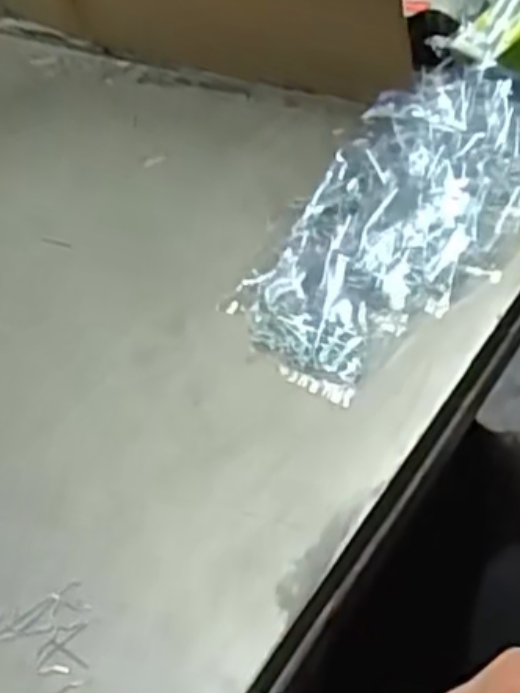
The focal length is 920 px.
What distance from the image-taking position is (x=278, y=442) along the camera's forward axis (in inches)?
20.03

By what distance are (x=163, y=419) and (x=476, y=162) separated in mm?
287

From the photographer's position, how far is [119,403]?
558mm

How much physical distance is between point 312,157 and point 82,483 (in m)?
0.33

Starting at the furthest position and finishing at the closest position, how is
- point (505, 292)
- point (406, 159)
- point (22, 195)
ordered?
1. point (22, 195)
2. point (406, 159)
3. point (505, 292)

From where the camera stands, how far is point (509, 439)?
64.9 centimetres

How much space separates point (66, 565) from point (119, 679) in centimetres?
7.3

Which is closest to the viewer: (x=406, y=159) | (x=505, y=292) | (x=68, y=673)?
(x=68, y=673)

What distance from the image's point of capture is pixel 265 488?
0.49 metres

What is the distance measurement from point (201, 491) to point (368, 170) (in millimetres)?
283

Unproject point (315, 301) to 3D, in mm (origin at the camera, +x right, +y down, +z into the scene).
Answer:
(36, -28, 572)

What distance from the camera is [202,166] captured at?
0.75m

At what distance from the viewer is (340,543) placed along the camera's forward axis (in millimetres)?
455

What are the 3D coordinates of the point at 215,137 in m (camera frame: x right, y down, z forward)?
(-0.034, -0.174, 0.782)

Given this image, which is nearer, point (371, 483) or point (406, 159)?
point (371, 483)

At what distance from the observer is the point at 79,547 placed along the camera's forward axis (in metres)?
0.49

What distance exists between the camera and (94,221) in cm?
70.3

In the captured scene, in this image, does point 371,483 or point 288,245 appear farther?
point 288,245

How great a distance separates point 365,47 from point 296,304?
12.66 inches

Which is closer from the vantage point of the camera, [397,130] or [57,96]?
[397,130]

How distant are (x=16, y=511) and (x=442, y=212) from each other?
0.31 meters

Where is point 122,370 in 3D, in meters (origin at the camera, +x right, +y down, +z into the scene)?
(-0.080, 0.015, 0.577)

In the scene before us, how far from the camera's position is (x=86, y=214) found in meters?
0.71
